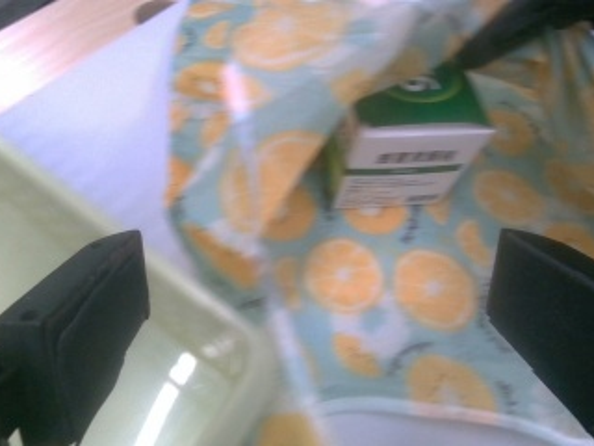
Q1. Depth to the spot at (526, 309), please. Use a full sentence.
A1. Along the camera's viewing axis, the spot at (526, 309) is 0.084 m out.

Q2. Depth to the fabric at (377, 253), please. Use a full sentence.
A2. Along the camera's viewing axis, the fabric at (377, 253) is 0.255 m out.

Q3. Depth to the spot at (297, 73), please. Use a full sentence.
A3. Along the camera's viewing axis, the spot at (297, 73) is 0.149 m out.

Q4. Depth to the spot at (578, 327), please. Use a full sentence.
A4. Along the camera's viewing axis, the spot at (578, 327) is 0.073 m out.

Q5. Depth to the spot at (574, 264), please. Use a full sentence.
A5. Along the camera's viewing axis, the spot at (574, 264) is 0.076 m out.

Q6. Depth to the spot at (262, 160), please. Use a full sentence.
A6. Along the camera's viewing axis, the spot at (262, 160) is 0.148 m out.

